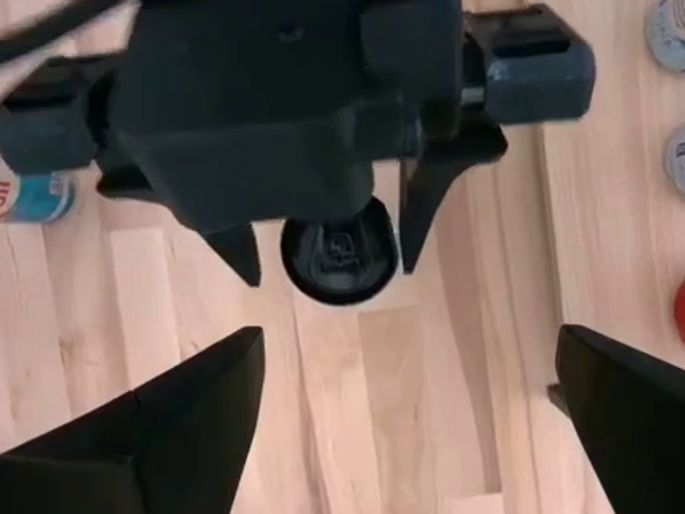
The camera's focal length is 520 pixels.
Query: If the wrist turned the camera away from the tall blue canned beverage at <7, 198>, would it be turning left or right?
Result: right
Query: On which side should I place a label so it sits over the tall blue canned beverage at <7, 198>, right or left?
Result: left
